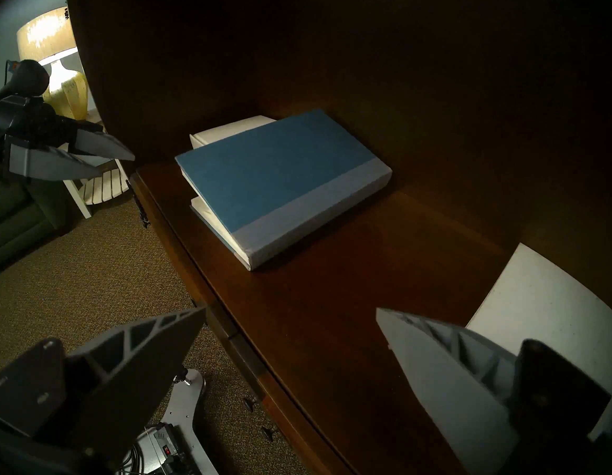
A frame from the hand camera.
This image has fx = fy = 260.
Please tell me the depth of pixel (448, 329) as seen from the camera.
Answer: 8.5 centimetres.
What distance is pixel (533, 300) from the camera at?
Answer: 21.1 centimetres.
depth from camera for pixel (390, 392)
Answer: 18.1 centimetres.
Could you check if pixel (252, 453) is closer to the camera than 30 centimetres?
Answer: No.
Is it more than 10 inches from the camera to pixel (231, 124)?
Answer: Yes.
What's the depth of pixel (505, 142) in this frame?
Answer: 23.7 centimetres.
